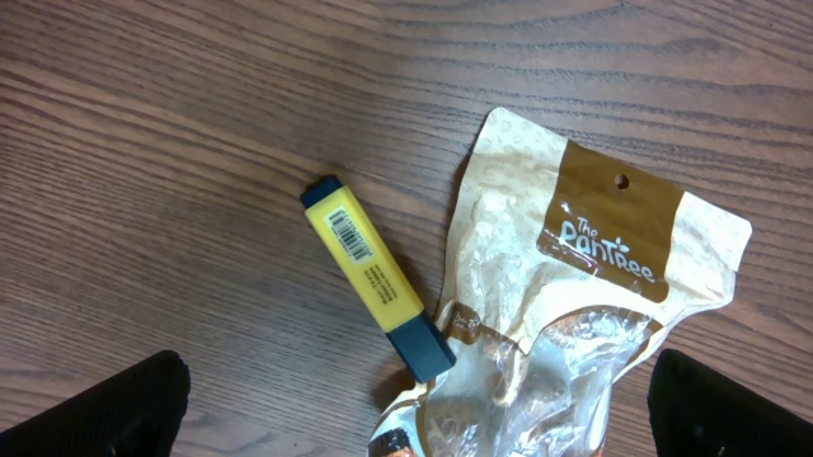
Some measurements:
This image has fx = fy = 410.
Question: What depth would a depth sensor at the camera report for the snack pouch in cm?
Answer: 19.6 cm

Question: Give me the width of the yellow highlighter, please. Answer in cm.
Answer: 2.4 cm

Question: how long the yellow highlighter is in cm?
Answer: 11.6 cm

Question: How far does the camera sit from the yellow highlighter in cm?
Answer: 20.3 cm

